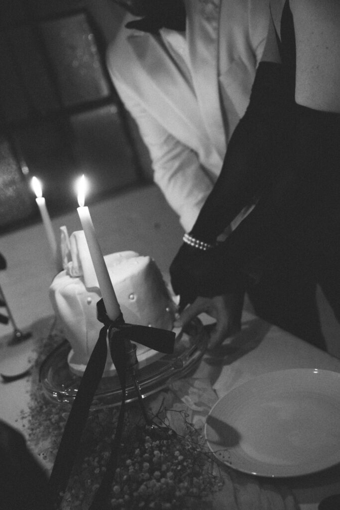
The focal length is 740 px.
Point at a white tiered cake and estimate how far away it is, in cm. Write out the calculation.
Location: (129, 293)
Endpoints: (52, 305), (170, 295)
Size in pixels = sqrt((170 - 52)**2 + (305 - 295)**2) = 118 px
True size ~ 19.7 cm
Distance = focal length * true size / size in pixels = 740 * 19.7 / 118 = 123.5 cm
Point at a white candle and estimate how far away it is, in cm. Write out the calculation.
Location: (97, 255)
Endpoints: (79, 179), (114, 319)
Size in pixels = sqrt((114 - 79)**2 + (319 - 179)**2) = 144 px
True size ~ 20.0 cm
Distance = focal length * true size / size in pixels = 740 * 20.0 / 144 = 102.8 cm
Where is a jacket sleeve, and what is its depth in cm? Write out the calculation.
Location: (169, 161)
Endpoints: (112, 71), (198, 211)
Size in pixels = sqrt((198 - 112)**2 + (211 - 71)**2) = 164 px
True size ~ 42.0 cm
Distance = focal length * true size / size in pixels = 740 * 42.0 / 164 = 189.5 cm
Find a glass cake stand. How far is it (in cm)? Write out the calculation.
Location: (111, 385)
Endpoints: (44, 390), (203, 353)
Size in pixels = sqrt((203 - 44)**2 + (390 - 353)**2) = 163 px
True size ~ 27.5 cm
Distance = focal length * true size / size in pixels = 740 * 27.5 / 163 = 124.8 cm
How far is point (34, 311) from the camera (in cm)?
184.1
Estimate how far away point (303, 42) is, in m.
1.242
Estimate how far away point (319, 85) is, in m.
1.239
